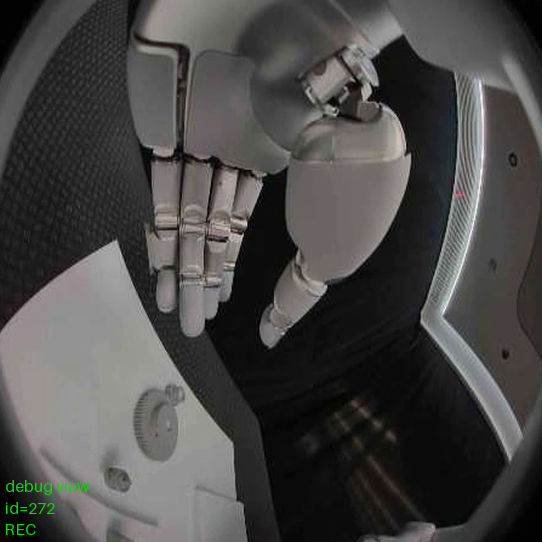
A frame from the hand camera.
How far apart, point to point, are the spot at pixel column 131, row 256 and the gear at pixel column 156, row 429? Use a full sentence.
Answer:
Going straight from the spot at pixel column 131, row 256 to the gear at pixel column 156, row 429 covers 158 mm.
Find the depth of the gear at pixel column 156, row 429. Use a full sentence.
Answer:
From the lens, the gear at pixel column 156, row 429 is about 105 mm away.
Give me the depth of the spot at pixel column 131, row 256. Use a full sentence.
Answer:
The camera is separated from the spot at pixel column 131, row 256 by 162 mm.
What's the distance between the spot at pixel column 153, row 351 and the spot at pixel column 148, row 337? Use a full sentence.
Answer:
The Euclidean distance from the spot at pixel column 153, row 351 to the spot at pixel column 148, row 337 measures 15 mm.
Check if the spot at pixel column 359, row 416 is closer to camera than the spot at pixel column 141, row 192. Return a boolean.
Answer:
false
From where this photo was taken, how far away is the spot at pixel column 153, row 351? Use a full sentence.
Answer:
From the lens, the spot at pixel column 153, row 351 is about 158 mm away.
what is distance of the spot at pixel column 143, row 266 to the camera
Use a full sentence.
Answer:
Looking through the camera, the spot at pixel column 143, row 266 is about 184 mm away.
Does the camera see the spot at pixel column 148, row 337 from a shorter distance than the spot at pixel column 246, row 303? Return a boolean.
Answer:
true
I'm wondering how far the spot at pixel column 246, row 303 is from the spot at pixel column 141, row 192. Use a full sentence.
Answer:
The distance separating the spot at pixel column 141, row 192 and the spot at pixel column 246, row 303 is roughly 560 mm.
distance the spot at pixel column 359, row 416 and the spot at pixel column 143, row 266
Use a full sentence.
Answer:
The distance from the spot at pixel column 359, row 416 to the spot at pixel column 143, row 266 is 1438 mm.
